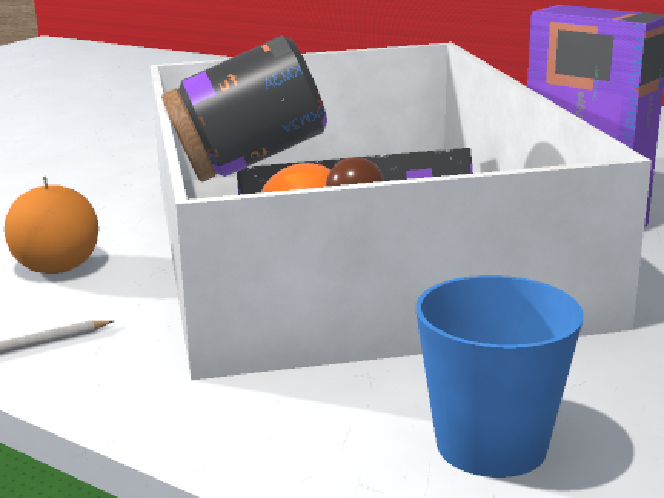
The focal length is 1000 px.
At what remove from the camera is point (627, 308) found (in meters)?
0.683

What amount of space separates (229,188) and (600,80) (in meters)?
0.359

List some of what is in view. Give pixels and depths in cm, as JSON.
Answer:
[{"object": "jar", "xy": [246, 109], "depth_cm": 75.6}, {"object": "pen", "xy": [22, 341], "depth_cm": 67.4}, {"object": "cup", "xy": [495, 383], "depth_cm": 50.5}]

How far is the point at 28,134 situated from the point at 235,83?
0.509 m

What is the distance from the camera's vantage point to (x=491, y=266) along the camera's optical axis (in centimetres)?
64.9

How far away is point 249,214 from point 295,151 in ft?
1.355

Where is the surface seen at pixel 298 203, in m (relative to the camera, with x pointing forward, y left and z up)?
(0.606, 0.020, 0.028)

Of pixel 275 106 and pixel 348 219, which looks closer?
pixel 348 219

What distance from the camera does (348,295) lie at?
63.6 cm

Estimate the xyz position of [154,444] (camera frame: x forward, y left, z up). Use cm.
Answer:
(56.9, 10.2, -11.3)

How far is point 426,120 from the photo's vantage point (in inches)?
40.31

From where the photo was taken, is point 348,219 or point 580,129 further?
point 580,129

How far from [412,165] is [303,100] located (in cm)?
15.8

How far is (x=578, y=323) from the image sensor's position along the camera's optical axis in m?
0.515

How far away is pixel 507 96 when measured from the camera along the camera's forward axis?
0.853 meters

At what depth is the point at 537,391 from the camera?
0.511m

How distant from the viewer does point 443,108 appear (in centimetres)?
102.3
